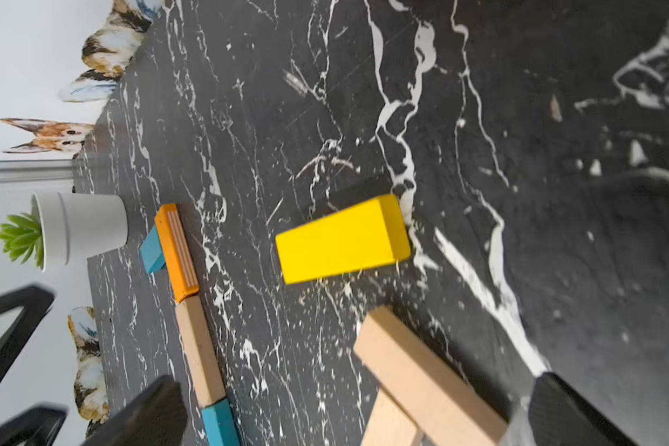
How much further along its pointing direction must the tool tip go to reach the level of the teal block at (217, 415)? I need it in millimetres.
About 136 mm, forward only.
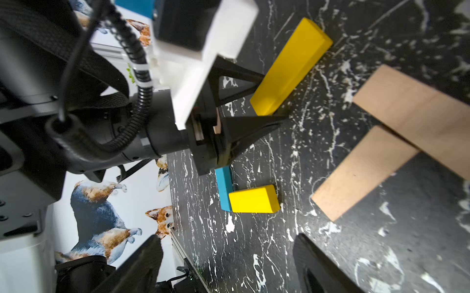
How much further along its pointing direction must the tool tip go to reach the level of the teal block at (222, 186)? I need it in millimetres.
About 170 mm, forward only.
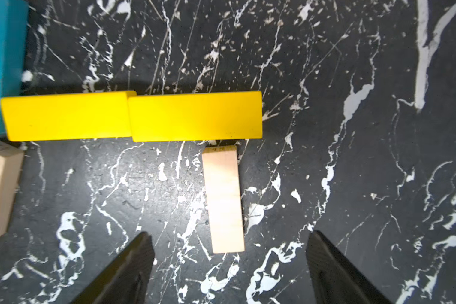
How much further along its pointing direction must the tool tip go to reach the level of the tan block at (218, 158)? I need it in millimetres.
About 56 mm, forward only.
